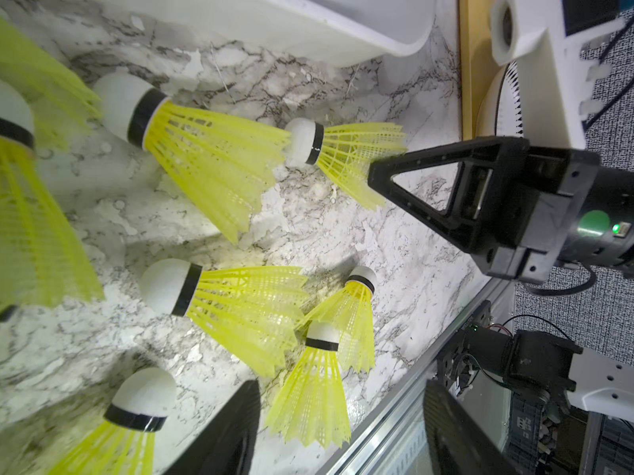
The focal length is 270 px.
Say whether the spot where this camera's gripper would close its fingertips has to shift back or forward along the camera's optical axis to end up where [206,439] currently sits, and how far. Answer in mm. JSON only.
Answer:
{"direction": "back", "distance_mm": 27}

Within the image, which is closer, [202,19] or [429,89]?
[202,19]

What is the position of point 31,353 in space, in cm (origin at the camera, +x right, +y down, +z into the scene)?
(-12.3, 4.7, 12.3)

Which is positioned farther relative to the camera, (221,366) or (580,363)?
(580,363)

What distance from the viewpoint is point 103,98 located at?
0.376 ft

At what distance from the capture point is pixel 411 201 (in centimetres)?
16.0

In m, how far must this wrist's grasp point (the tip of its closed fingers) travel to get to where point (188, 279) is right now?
0.087

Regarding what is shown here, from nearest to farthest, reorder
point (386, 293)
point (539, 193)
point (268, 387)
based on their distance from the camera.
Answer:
point (539, 193) < point (268, 387) < point (386, 293)

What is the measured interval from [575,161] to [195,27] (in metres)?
0.193

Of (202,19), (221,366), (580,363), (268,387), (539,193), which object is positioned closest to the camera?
(539,193)

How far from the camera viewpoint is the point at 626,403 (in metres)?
0.267

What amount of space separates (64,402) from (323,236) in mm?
169

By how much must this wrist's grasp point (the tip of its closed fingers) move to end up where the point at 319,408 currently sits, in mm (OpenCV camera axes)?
(-5, 57, 85)

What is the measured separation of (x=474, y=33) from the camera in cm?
33.4

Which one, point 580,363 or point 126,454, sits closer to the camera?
point 126,454

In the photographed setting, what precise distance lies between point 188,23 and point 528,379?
0.498 metres

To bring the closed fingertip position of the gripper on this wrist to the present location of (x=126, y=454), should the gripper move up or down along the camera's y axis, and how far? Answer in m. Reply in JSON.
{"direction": "down", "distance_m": 0.039}

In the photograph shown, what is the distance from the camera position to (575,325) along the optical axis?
22.21 inches

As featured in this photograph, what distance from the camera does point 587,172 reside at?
105mm

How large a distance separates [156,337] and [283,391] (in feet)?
0.302

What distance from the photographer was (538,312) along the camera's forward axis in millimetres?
617

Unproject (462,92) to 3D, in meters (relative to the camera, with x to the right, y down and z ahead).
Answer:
(0.198, -0.184, 0.348)

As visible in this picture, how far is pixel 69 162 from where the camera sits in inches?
4.88

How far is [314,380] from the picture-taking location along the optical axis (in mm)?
190

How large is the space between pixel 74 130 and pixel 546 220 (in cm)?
21.2

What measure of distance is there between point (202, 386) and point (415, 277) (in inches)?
9.79

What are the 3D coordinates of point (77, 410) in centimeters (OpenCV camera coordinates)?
(-11.5, 7.8, 13.6)
